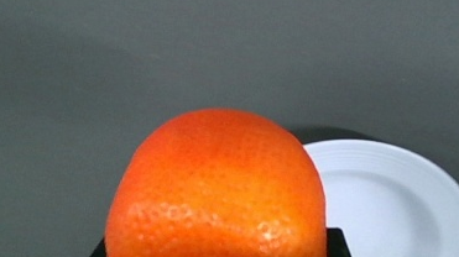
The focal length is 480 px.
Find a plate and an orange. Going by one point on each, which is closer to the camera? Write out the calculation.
Plate: pixel (407, 220), depth ≈ 40.9 cm
Orange: pixel (215, 239), depth ≈ 11.9 cm
Comparison: 11.9 < 40.9
Answer: orange
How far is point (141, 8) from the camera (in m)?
0.370
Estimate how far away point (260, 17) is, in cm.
36.7
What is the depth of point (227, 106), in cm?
39.6
